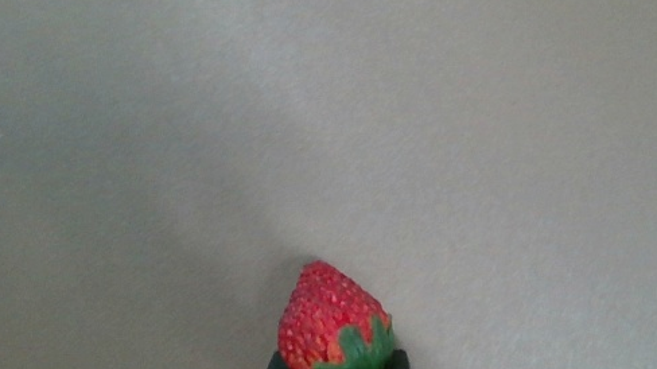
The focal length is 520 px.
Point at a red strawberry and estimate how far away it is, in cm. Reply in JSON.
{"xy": [337, 344], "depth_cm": 13.4}
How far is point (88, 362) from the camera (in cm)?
15.7
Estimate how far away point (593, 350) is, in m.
0.17
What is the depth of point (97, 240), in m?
0.16
